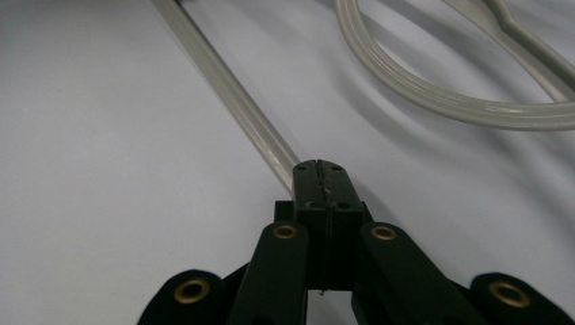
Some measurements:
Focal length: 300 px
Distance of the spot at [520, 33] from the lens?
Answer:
133mm
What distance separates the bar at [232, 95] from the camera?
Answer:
145mm
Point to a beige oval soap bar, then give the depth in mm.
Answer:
no beige oval soap bar in view
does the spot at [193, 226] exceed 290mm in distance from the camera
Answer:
no
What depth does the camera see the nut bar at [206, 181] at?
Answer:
no nut bar in view
